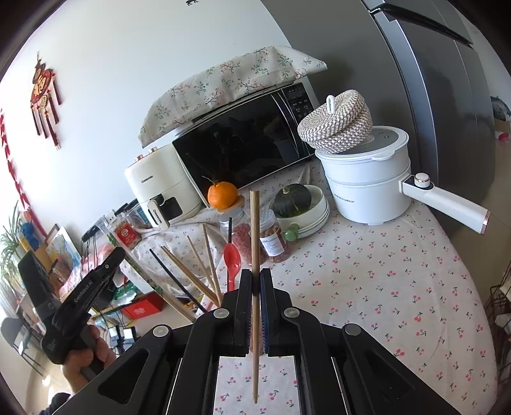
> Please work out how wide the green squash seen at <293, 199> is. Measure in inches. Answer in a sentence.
Side to side, the width of the green squash seen at <293, 199> is about 4.1 in.
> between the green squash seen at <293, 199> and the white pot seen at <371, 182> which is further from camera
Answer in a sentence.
Between the green squash seen at <293, 199> and the white pot seen at <371, 182>, the one lying at greater depth is the green squash.
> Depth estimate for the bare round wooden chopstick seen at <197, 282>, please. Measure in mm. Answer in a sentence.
The bare round wooden chopstick seen at <197, 282> lies at roughly 310 mm from the camera.
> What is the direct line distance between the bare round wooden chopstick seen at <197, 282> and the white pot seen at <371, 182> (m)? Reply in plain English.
Straight-line distance, the bare round wooden chopstick seen at <197, 282> to the white pot seen at <371, 182>: 0.375 m.
